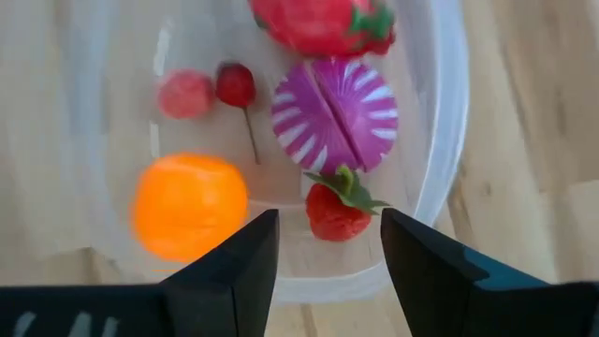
Give me the depth of the spot at (69, 110). Answer in cm. Number only.
Answer: 19
how much further is the spot at (65, 30) than the spot at (458, 58) from the cam
Answer in cm. Number only.
Answer: 3
Give me the depth of the spot at (195, 291). Answer in cm. Number only.
Answer: 4
What is the distance between the camera and the spot at (343, 321) (cm)? Number only.
Answer: 17
Estimate how far the spot at (432, 197) lies from the spot at (343, 321) in the physical scene. Answer in cm. Number only.
Answer: 9
